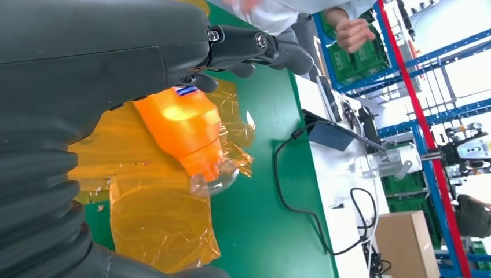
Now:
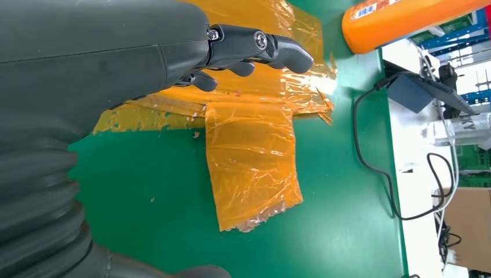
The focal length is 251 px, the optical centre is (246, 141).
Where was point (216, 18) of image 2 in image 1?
hidden
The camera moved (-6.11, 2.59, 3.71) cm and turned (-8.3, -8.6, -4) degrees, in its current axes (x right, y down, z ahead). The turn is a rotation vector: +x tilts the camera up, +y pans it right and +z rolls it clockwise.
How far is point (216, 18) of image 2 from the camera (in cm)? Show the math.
Same point in image 1: hidden, so can't triangulate
Depth by eye ≈ 25.6 cm
